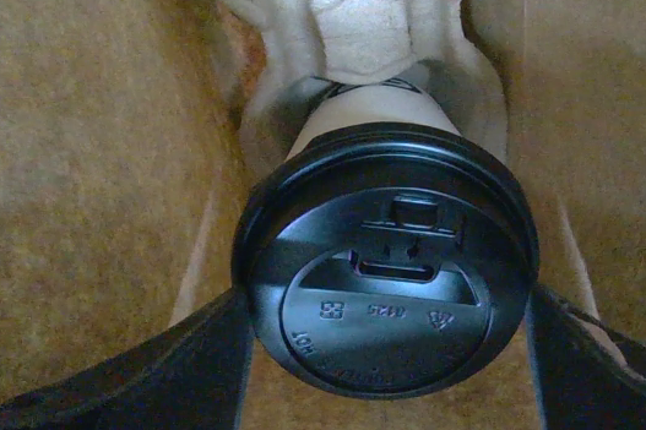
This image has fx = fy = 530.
Operator: gripper axis vs the moulded pulp carrier near 358,6: inside 2cm? Yes or no?
Robot: No.
Operator: tcp to the moulded pulp carrier near 358,6 along the approach axis, how far
Reply in plain English.
Robot: Around 10.7cm to go.
Operator: Fingertips to the takeout coffee near 389,277: how far? Reply in plain English.
Robot: Approximately 2.4cm.
